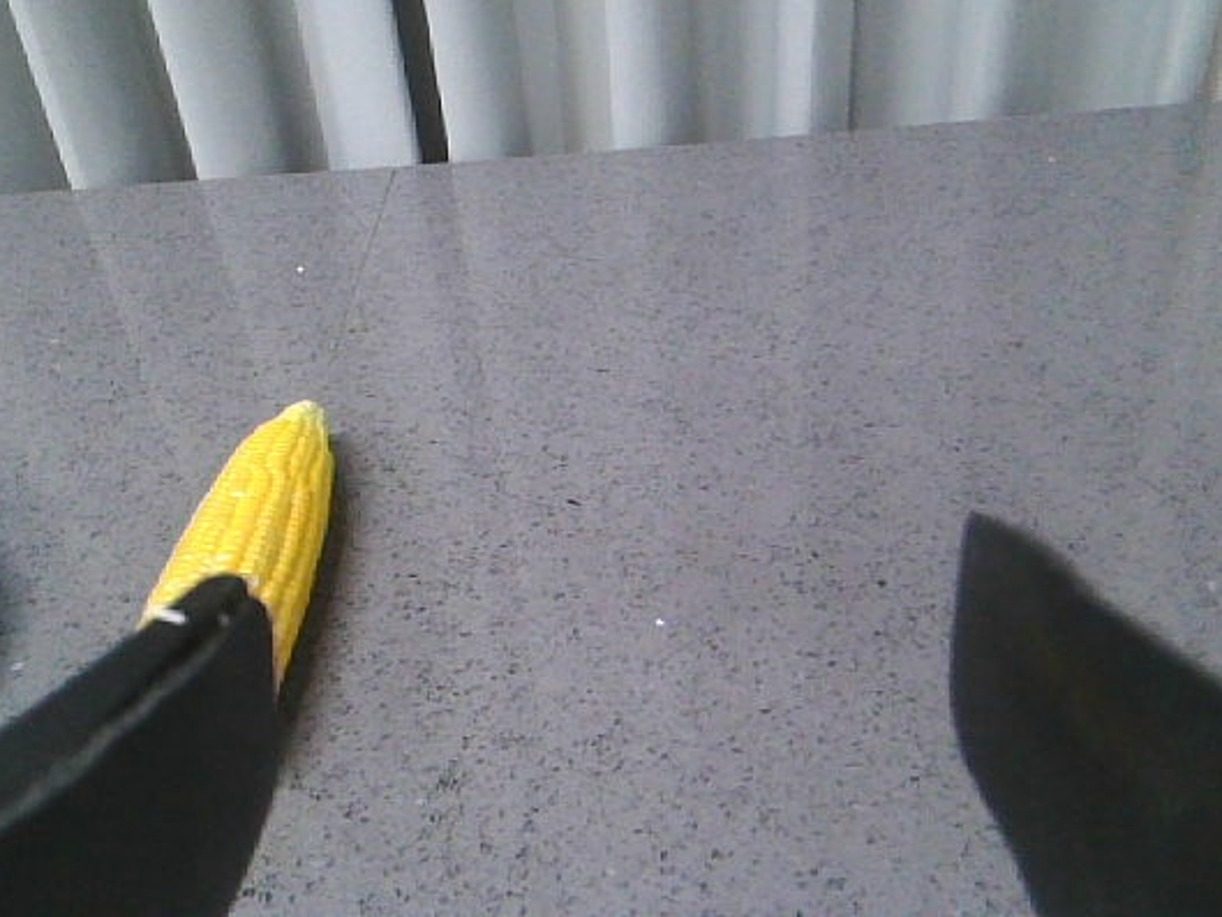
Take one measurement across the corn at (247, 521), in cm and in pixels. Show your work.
True size ≈ 4.7 cm
Edge pixels: (201, 501), (319, 553)
Size in pixels = sqrt((319 - 201)^2 + (553 - 501)^2) = 129 px
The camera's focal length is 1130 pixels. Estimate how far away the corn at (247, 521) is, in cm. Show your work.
Depth = focal length * true size / size in pixels = 1130 * 4.7 / 129 = 41.2 cm
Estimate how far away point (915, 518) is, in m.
0.45
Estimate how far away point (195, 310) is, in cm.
62.5
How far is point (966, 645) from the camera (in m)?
0.11
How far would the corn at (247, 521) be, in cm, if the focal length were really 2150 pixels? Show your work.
Depth = focal length * true size / size in pixels = 2150 * 4.7 / 129 = 78.3 cm
